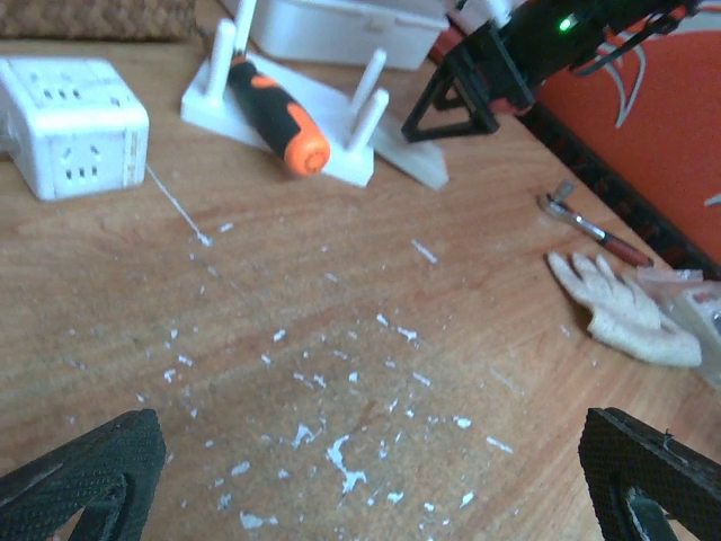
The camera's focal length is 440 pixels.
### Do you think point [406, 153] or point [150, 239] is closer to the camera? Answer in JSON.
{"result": "point [150, 239]"}

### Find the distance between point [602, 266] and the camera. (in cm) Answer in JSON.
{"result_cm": 45.7}

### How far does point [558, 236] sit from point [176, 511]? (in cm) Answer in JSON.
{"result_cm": 44.2}

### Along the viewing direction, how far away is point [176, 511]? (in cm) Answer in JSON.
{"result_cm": 18.0}

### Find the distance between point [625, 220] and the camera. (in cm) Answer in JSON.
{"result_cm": 65.8}

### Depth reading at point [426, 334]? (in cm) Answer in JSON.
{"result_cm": 30.4}

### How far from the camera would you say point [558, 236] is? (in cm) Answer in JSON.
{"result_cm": 48.4}

